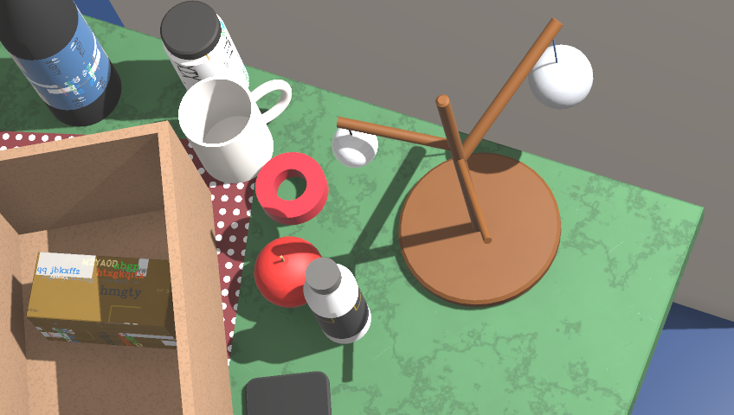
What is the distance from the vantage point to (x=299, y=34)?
2310mm

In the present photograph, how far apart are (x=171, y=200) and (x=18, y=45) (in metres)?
0.212

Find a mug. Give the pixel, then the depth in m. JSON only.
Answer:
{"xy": [224, 120], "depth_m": 1.976}

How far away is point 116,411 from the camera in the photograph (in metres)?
1.883

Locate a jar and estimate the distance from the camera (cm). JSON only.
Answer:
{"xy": [200, 44], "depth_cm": 186.7}

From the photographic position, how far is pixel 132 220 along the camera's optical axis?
195.3 centimetres

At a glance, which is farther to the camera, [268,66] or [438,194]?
[268,66]

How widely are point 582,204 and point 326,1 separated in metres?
0.442

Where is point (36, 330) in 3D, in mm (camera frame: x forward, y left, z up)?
(1926, 311, -116)

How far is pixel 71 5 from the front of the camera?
6.085 ft

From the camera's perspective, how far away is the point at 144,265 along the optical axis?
6.091ft

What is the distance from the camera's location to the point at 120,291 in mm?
1850

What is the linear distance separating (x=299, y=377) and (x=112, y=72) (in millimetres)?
362

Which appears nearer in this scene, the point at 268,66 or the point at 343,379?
the point at 343,379

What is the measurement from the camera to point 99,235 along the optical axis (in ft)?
6.405

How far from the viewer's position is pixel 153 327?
1838mm

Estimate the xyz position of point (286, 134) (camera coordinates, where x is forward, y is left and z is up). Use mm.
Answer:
(1965, 78, 70)

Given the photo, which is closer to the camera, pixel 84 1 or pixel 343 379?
pixel 343 379

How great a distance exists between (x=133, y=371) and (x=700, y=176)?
697 millimetres
